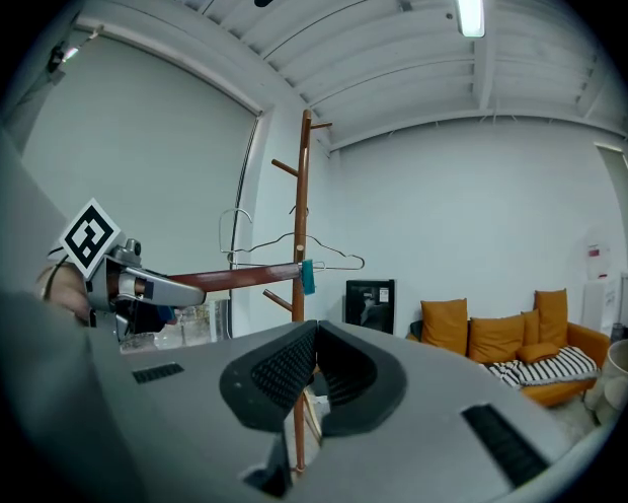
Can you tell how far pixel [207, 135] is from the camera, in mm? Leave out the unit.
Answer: 830
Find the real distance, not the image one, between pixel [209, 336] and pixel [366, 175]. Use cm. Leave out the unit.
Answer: 228.9
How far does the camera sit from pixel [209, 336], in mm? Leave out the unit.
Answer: 1036
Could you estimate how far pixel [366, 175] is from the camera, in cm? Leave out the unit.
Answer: 167.4
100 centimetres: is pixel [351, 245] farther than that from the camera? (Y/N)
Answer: Y
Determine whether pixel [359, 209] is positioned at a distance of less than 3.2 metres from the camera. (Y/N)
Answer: Y
